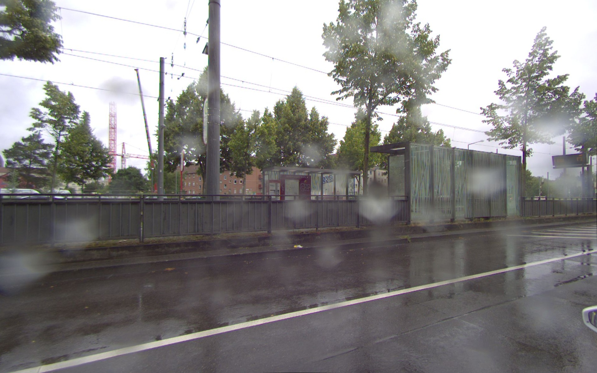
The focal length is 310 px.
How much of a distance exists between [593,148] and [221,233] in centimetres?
2365

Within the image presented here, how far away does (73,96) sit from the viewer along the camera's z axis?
1522 cm

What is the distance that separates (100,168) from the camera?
25553mm

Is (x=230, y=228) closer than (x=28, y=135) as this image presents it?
Yes

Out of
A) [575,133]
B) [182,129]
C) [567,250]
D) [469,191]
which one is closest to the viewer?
[567,250]

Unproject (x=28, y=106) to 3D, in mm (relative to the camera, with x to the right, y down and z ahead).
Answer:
(-12613, -3674, 14180)

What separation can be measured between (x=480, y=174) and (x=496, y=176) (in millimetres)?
1221

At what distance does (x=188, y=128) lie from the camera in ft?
91.5

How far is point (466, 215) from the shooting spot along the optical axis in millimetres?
12114

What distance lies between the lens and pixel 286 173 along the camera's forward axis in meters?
21.7

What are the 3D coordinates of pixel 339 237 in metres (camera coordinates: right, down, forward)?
(1.08, 1.28, 8.47)

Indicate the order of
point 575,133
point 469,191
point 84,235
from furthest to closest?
point 575,133, point 469,191, point 84,235

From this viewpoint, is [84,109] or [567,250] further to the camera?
[84,109]

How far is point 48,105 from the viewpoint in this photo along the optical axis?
14496 mm

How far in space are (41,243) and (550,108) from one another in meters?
18.8

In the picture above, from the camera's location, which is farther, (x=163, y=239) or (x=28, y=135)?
(x=28, y=135)

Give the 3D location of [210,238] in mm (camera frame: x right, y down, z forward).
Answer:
(-2004, 1076, 6831)

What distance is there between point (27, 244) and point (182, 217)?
2.59m

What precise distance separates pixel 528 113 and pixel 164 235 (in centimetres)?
1727

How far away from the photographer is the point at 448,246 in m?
11.1

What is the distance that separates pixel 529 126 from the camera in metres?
14.0

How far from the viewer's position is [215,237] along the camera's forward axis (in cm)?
691

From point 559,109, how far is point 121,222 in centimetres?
1698
